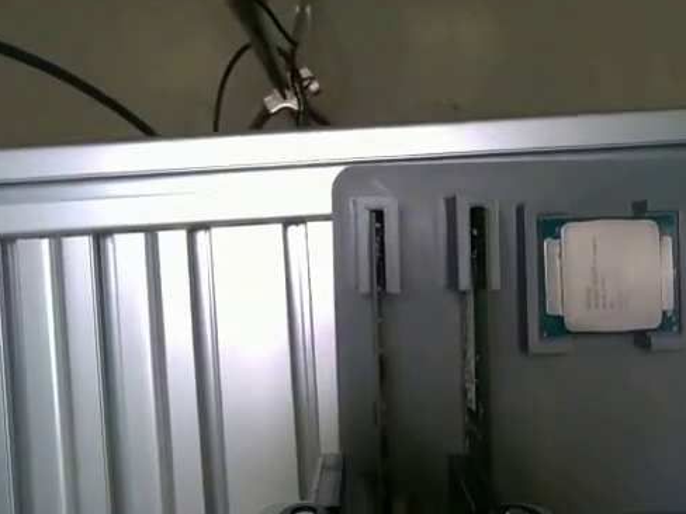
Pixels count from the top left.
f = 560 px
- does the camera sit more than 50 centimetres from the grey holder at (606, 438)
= no
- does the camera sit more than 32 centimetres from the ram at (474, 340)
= no
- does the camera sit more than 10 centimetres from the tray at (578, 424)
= yes
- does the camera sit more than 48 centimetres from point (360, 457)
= no
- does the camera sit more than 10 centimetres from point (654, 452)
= yes
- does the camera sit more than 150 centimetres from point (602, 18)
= no
